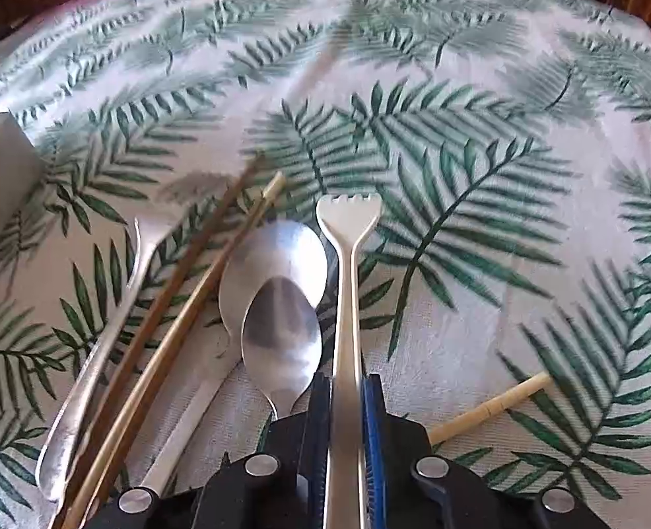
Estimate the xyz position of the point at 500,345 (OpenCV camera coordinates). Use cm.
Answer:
(6.5, 3.0, 14.0)

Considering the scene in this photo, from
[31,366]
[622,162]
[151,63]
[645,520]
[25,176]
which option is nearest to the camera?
[645,520]

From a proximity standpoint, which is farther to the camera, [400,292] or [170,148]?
[170,148]

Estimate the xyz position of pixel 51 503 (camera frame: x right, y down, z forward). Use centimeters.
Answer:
(-11.5, 9.5, 11.7)

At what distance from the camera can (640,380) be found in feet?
0.403

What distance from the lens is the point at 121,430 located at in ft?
0.428

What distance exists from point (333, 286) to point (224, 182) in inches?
3.40

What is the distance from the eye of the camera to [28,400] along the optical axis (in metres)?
0.144

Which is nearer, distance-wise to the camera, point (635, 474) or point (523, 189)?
point (635, 474)

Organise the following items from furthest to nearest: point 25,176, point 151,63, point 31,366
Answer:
point 151,63 → point 25,176 → point 31,366

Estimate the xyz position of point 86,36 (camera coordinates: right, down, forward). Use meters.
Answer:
(-0.320, -0.307, 0.411)

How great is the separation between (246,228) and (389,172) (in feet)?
0.243

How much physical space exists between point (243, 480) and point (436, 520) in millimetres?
39

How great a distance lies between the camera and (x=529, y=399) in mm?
127

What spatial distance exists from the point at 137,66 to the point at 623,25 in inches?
20.97

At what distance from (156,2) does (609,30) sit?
1.830 ft

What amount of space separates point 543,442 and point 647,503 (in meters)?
0.055

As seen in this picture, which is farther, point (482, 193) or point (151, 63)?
point (151, 63)

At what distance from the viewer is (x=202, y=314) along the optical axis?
0.159m

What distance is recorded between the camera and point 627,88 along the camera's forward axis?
23.9 centimetres

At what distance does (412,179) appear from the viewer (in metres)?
0.191

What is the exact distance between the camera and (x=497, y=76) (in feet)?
0.794

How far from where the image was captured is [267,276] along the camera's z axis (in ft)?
0.501
